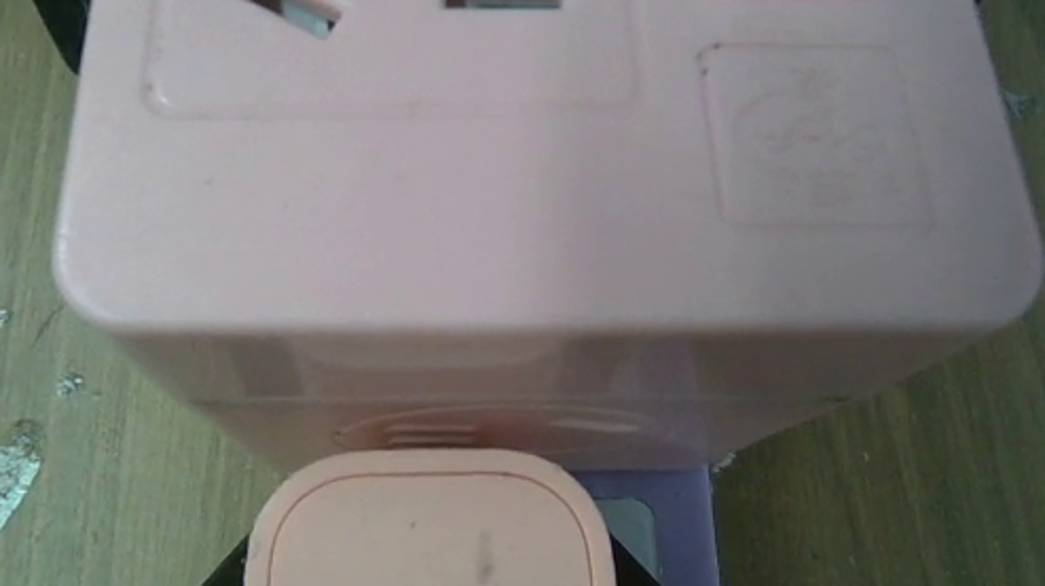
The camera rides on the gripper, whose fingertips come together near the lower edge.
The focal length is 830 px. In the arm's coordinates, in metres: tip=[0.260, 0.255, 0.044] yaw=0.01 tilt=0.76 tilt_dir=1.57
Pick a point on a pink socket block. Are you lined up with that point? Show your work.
Pink socket block: pixel (487, 136)
Spot straight below the gripper: (430, 573)
Error right in the picture ≈ 0.004 m
Error up in the picture ≈ 0.026 m
Picture right, in the arm's axes = (cos(yaw), sin(yaw)) = (cos(0.01), sin(0.01)) = (1.000, 0.010)
Picture up, in the arm's axes = (-sin(yaw), cos(yaw)) = (-0.010, 1.000)
Move = error right × picture right + error up × picture up = 0.004 × (1.000, 0.010) + 0.026 × (-0.010, 1.000) = (0.004, 0.026) m
New position = tip + move = (0.260, 0.255) + (0.004, 0.026) = (0.264, 0.281) m
Length of the move = √(0.004² + 0.026²) = 0.026 m
Lined up (within 0.02 m)? 0.026 ≥ 0.02, so no
